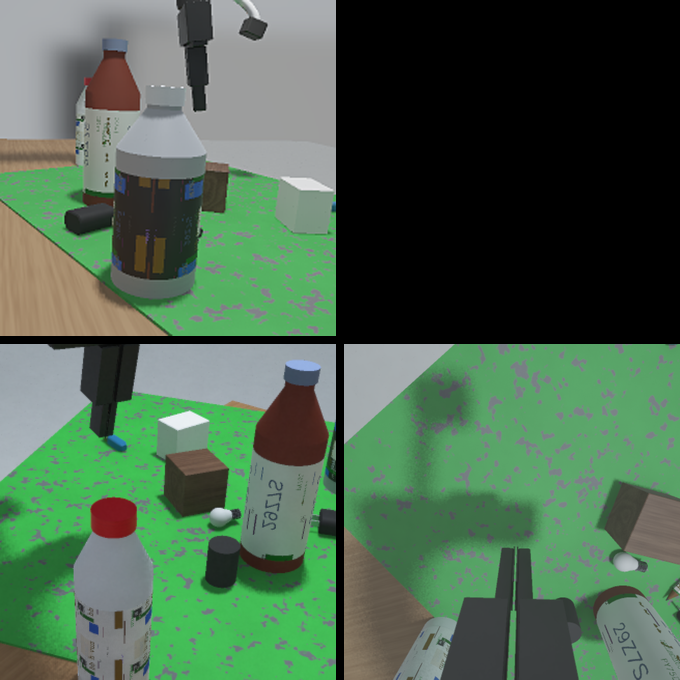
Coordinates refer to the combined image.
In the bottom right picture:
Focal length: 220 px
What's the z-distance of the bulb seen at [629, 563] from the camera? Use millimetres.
227 mm.
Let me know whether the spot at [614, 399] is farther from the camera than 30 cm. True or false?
False.
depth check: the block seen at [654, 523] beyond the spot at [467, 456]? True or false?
False.
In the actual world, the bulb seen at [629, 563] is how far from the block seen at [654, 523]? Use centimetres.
6.6 cm.
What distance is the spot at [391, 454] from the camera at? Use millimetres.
233 mm.
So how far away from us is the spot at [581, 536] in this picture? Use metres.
0.244 m.
